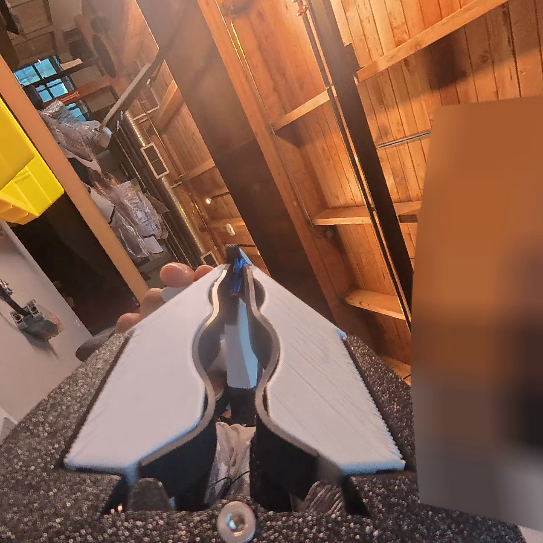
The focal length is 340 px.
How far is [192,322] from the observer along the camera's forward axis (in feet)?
0.322

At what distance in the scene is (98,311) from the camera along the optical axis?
2.167 ft

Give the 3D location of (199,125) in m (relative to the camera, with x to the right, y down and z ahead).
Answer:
(-0.949, -1.800, 4.505)

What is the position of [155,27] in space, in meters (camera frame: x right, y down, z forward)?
(-1.318, -2.640, 3.993)

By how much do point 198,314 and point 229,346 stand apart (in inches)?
2.47

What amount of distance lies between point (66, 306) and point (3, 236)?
146 mm

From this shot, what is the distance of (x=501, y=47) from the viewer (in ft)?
7.995

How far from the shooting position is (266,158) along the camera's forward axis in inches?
165.92

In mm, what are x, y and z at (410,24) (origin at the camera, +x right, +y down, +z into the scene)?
(973, -1734, 2777)

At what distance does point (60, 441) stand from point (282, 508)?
20.9cm

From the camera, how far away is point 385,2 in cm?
284.3

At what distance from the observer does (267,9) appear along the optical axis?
12.379 ft

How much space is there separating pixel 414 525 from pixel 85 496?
0.055 meters

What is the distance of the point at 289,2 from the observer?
3533 mm

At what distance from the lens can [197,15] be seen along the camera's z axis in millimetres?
3801

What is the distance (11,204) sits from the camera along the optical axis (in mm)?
360
